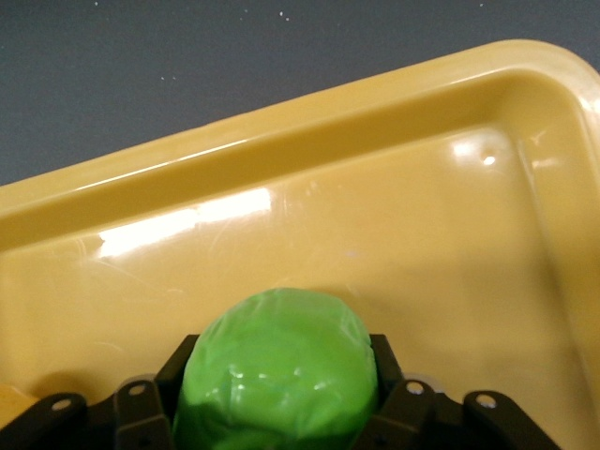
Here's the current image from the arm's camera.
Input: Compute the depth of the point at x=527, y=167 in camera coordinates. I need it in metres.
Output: 0.163 m
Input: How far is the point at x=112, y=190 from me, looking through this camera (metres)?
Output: 0.167 m
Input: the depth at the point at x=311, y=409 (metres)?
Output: 0.102 m
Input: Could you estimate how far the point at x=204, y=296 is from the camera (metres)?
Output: 0.181 m
